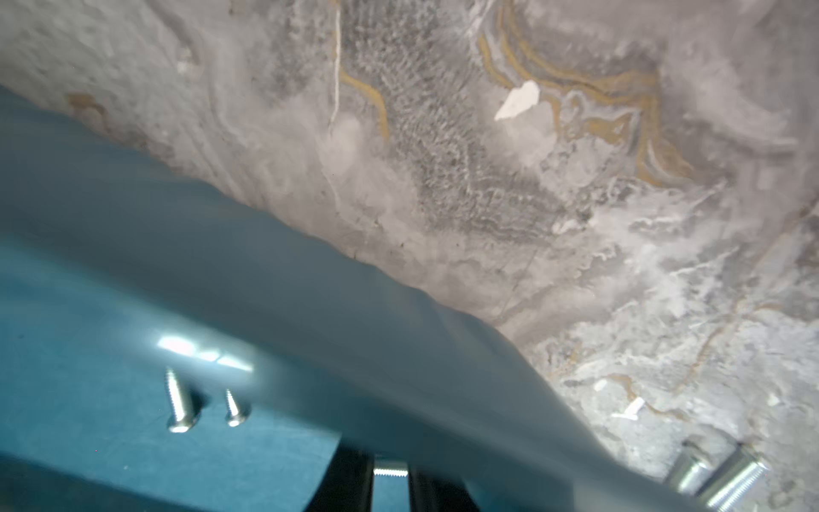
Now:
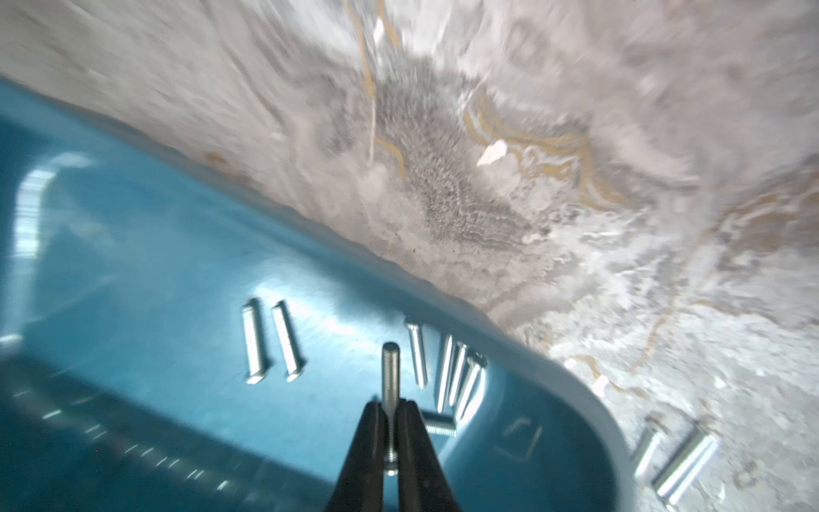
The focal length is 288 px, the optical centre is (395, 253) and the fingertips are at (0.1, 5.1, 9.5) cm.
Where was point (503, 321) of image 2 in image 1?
[520, 336]
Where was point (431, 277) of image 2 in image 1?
[425, 282]
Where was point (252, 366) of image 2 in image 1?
[178, 409]
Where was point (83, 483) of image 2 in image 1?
out of view
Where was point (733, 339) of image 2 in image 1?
[798, 350]
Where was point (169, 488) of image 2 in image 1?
out of view
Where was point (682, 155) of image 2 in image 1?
[780, 108]
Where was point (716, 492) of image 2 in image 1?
out of view
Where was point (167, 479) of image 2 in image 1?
out of view
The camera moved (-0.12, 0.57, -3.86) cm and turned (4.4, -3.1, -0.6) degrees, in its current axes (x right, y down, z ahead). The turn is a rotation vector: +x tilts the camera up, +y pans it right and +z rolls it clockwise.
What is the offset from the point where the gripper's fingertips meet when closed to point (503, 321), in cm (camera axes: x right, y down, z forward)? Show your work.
In image 1: (520, 336)
Lens distortion: small
Without the rotation = (520, 336) rotated by (-4.4, 3.1, 0.6) degrees = (542, 365)
Shift in y = 365 - 321 = 44 px
Pixels from centre = 365 - 253 = 112 px
Depth = (focal length · move down - pixels from centre · move ahead) / shift = (288 · 0.57 - 112 · (-3.86)) / 44 = (164.16 - (-432.32)) / 44 = 596.48 / 44 = 13.6 cm
Right of the camera ≈ 5.1 cm
Down from the camera ≈ 3.0 cm
Offset = (right, down, depth) - fingertips = (5.1, 3.0, 13.6) - (0.1, 5.1, 9.5) = (5.0, -2.1, 4.1) cm
Would closing now pinch that exact spot? no
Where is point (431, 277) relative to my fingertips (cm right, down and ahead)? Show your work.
In image 1: (425, 282)
Lens distortion: small
Without the rotation = (425, 282) rotated by (-4.4, 3.1, 0.6) degrees = (441, 305)
Shift in y = 305 - 277 = 28 px
Pixels from centre = 305 - 253 = 52 px
Depth = (focal length · move down - pixels from centre · move ahead) / shift = (288 · 0.57 - 52 · (-3.86)) / 28 = (164.16 - (-200.72)) / 28 = 364.88 / 28 = 13.0 cm
Right of the camera = (x - centre x) · depth / focal length = (431 - 395) · 13.0 / 288 = 1.6 cm
Down from the camera = (y - centre y) · depth / focal length = (277 - 253) · 13.0 / 288 = 1.1 cm
Offset = (right, down, depth) - fingertips = (1.6, 1.1, 13.0) - (0.1, 5.1, 9.5) = (1.5, -4.0, 3.5) cm
Would closing now pinch that exact spot? no
